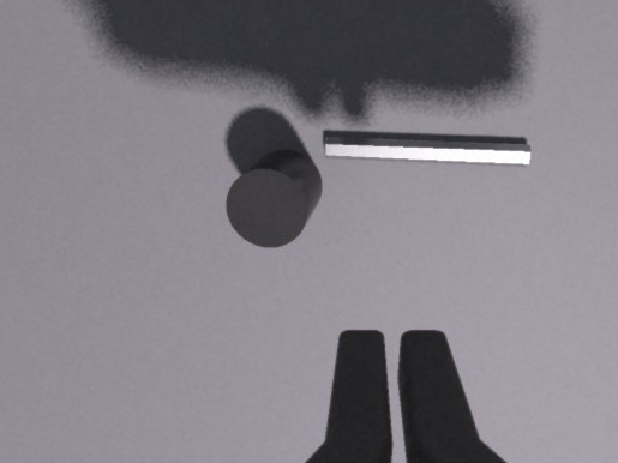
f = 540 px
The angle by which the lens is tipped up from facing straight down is 24 deg.
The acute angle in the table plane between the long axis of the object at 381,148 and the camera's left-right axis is 1 deg.
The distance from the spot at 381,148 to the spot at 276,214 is 4.1 centimeters.
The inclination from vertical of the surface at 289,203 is 90 deg.
